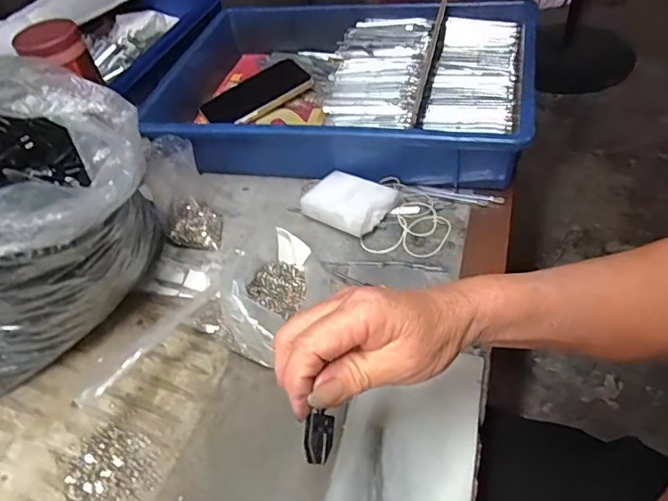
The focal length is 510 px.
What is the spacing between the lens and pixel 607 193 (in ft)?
4.280

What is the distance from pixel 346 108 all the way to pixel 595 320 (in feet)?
1.276

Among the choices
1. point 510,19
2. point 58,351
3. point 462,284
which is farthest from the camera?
point 510,19

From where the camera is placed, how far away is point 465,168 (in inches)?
20.32

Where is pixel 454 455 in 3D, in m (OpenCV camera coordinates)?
(0.085, 0.143, 0.361)

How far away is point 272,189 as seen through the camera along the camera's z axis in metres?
0.578

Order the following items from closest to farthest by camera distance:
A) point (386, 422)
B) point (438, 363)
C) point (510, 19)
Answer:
point (438, 363) → point (386, 422) → point (510, 19)

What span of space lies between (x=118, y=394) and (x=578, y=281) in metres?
0.366

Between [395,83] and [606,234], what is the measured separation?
2.815 ft

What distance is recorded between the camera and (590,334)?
0.320 m

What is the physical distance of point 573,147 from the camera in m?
1.428

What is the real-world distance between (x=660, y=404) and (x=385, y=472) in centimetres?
31.1

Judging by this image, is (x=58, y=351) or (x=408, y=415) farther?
(x=58, y=351)

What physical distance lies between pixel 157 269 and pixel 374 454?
0.941 ft

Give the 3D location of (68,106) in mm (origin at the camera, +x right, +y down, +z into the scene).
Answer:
(-207, -113, 403)

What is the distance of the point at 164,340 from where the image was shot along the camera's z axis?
46.2 centimetres

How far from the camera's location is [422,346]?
0.268 metres

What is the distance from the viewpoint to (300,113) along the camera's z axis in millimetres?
663

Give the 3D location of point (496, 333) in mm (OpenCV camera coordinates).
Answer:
(98, 50, 308)

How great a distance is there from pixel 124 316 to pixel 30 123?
185 mm

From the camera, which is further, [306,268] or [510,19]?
[510,19]

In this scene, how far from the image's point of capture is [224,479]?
37.5 cm

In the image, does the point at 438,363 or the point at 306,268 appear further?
the point at 306,268
